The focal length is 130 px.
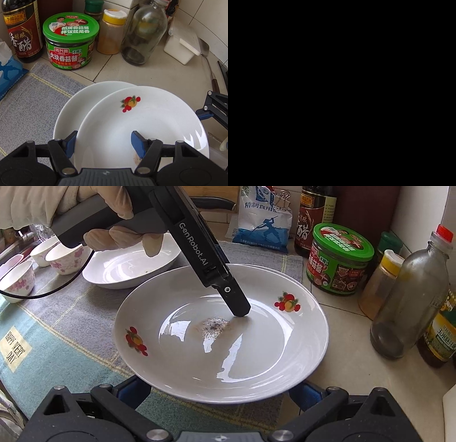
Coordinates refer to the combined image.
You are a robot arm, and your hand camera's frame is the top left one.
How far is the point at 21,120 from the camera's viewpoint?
16.3cm

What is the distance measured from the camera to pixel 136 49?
0.253m

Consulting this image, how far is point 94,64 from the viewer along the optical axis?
261 mm

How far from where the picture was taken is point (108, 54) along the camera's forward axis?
285 mm

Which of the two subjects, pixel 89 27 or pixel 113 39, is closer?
pixel 89 27

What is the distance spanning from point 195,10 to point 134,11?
46.8 centimetres

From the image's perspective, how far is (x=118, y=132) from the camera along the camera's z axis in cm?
15.2

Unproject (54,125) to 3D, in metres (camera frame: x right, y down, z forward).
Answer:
(-0.091, 0.049, 0.175)

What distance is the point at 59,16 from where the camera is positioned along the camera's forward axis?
0.659 feet

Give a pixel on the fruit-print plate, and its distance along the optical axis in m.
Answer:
(142,125), 0.162 m

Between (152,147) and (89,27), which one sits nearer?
(152,147)

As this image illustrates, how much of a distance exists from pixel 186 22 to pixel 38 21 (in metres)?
0.676

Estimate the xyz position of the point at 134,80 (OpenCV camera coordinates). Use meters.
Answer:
(0.043, -0.025, 0.263)

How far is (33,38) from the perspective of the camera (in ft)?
0.621

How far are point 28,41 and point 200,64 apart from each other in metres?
0.543

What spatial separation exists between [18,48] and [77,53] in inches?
4.82

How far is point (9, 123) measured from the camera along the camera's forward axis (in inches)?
6.02

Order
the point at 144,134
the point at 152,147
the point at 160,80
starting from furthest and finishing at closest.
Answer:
the point at 160,80, the point at 144,134, the point at 152,147
